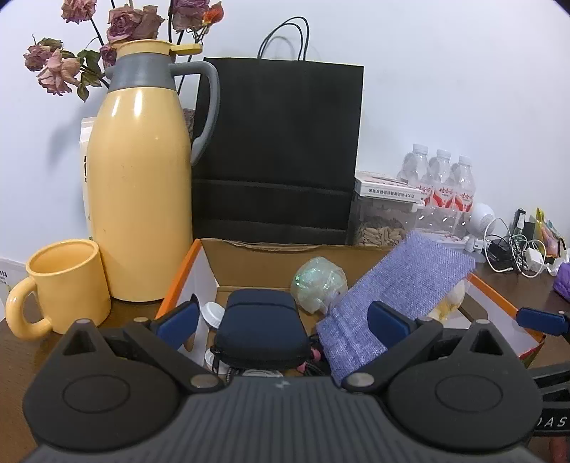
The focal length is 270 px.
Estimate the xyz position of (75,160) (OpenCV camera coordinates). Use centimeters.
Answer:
(-48.3, -18.0, 46.0)

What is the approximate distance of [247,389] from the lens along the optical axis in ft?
0.18

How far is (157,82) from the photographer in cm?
23.4

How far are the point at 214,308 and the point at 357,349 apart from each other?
0.14 metres

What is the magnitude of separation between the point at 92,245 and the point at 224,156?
0.23 m

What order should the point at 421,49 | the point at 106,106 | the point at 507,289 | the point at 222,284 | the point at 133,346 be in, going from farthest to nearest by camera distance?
the point at 421,49, the point at 507,289, the point at 222,284, the point at 106,106, the point at 133,346

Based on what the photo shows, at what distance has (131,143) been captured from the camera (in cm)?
22.7

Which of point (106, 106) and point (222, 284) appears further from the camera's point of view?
point (222, 284)

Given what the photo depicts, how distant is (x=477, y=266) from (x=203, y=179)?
1.878 feet

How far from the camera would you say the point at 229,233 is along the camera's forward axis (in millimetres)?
414

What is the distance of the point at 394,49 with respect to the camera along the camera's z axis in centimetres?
40.7

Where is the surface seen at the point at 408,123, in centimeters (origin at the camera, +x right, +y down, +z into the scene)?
(25.4, -23.4, 46.4)

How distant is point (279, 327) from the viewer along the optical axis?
196 millimetres

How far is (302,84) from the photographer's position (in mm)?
346

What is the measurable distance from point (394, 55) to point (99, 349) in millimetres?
607

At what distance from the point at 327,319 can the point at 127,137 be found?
0.27 metres

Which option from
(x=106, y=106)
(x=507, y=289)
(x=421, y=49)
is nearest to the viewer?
(x=106, y=106)

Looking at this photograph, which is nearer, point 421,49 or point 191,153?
point 191,153

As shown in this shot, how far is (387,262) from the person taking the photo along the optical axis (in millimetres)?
240

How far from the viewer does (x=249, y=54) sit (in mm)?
412

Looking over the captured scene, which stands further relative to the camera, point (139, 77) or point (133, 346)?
point (139, 77)

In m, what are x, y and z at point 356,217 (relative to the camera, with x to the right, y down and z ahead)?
(0.117, -0.032, 0.415)

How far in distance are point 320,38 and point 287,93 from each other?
0.623 feet
